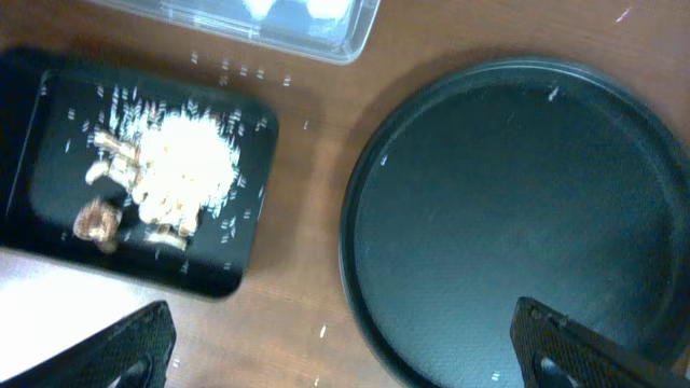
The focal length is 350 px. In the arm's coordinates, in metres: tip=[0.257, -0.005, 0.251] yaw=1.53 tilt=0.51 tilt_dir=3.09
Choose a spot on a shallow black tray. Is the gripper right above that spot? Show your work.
Shallow black tray: at (31, 140)
Going straight down, the gripper lands at: (342, 243)
Offset right in the image ≈ -0.320 m
Offset up in the image ≈ 0.099 m
Image right, in the arm's axes = (cos(yaw), sin(yaw)) = (cos(1.53), sin(1.53)) = (0.041, 0.999)
Image up, in the arm's axes = (-sin(yaw), cos(yaw)) = (-0.999, 0.041)
Move = offset right · image right + offset up · image up = -0.320 · (0.041, 0.999) + 0.099 · (-0.999, 0.041) = (-0.112, -0.316) m
Target = tip + move = (0.257, -0.005) + (-0.112, -0.316) = (0.145, -0.321) m
Length of the move = √((-0.112)² + (-0.316)²) = 0.335 m
Lined up (within 0.02 m)? 0.335 ≥ 0.02, so no
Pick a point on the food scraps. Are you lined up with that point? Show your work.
Food scraps: at (162, 177)
Going straight down, the gripper lands at: (342, 243)
Offset right in the image ≈ -0.183 m
Offset up in the image ≈ 0.063 m
Image right, in the arm's axes = (cos(yaw), sin(yaw)) = (cos(1.53), sin(1.53)) = (0.041, 0.999)
Image up, in the arm's axes = (-sin(yaw), cos(yaw)) = (-0.999, 0.041)
Move = offset right · image right + offset up · image up = -0.183 · (0.041, 0.999) + 0.063 · (-0.999, 0.041) = (-0.070, -0.180) m
Target = tip + move = (0.257, -0.005) + (-0.070, -0.180) = (0.187, -0.185) m
Length of the move = √((-0.070)² + (-0.180)²) = 0.193 m
Lined up (within 0.02 m)? 0.193 ≥ 0.02, so no
